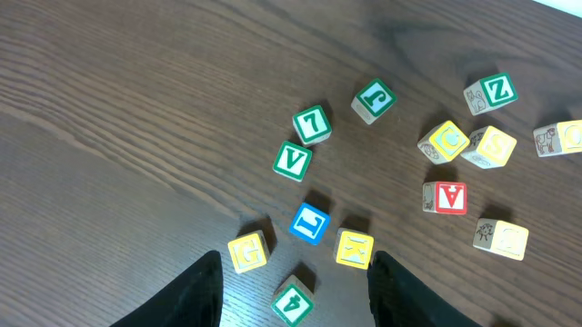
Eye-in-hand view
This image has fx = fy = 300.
The depth of the surface at <265, 187> is 30.9 cm.
The depth of the surface at <390, 149> is 31.0 cm.
The depth of the surface at <517, 242> is 26.7 cm.
The depth of the surface at <233, 196> is 30.8 cm.
The depth of the surface at <303, 18> is 33.0 cm.
